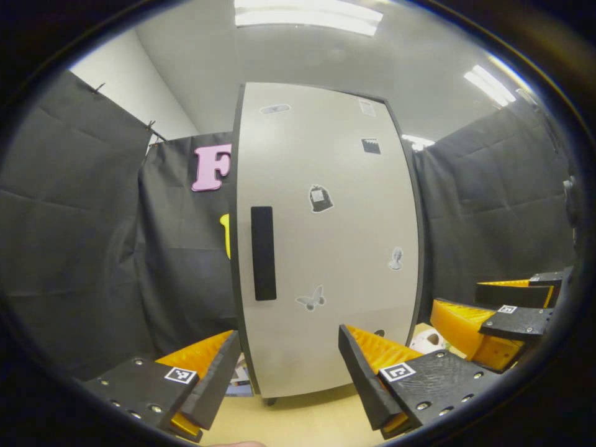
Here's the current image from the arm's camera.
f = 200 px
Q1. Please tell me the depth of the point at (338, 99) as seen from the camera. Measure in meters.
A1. Approximately 0.425 meters.

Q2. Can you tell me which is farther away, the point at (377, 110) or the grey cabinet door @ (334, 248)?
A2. My answer is the point at (377, 110).

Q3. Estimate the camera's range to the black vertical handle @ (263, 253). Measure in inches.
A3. Depth: 13.0 inches.

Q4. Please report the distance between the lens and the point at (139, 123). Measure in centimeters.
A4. Looks like 79.5 centimeters.

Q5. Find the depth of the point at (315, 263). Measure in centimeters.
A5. Roughly 34.5 centimeters from the viewpoint.

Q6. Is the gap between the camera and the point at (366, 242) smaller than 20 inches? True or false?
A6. True

